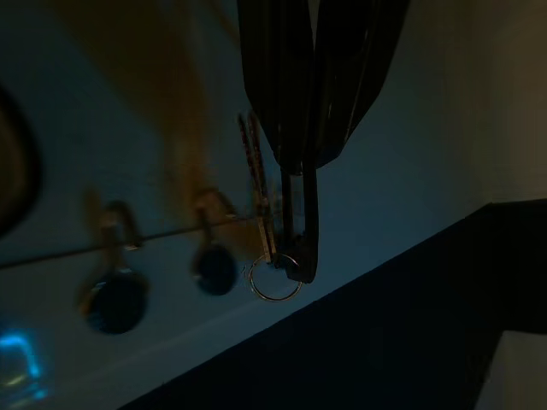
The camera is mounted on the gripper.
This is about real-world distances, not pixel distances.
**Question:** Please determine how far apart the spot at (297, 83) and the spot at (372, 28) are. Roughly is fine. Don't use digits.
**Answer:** two centimetres

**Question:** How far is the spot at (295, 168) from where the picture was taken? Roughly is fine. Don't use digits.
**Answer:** ten centimetres

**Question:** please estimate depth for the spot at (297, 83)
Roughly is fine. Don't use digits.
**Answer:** seven centimetres

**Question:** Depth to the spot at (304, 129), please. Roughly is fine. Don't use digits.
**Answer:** eight centimetres

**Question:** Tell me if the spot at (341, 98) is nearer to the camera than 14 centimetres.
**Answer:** yep

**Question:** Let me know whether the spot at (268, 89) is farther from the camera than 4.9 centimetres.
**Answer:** yep

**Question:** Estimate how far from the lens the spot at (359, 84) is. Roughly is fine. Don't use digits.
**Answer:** seven centimetres

